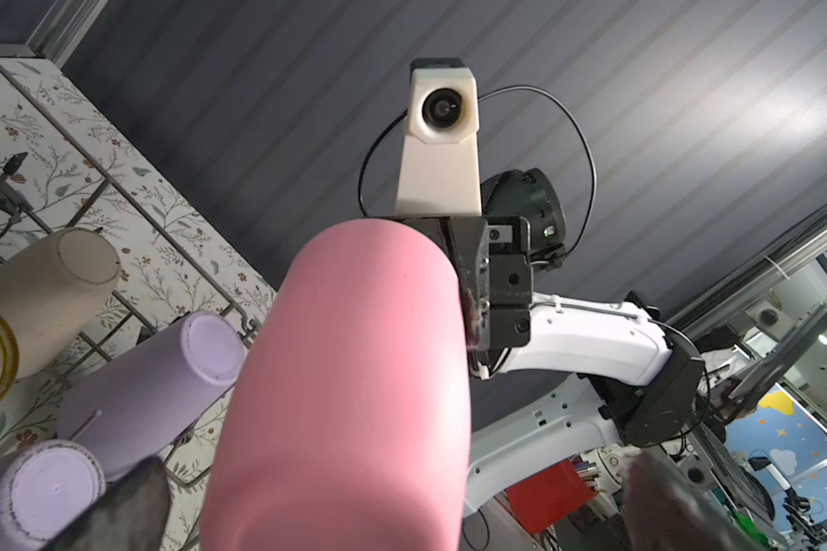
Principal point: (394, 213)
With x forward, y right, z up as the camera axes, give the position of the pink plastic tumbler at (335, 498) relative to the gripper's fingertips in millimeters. (2, -12, -4)
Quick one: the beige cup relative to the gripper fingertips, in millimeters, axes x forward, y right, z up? (231, -246, 3)
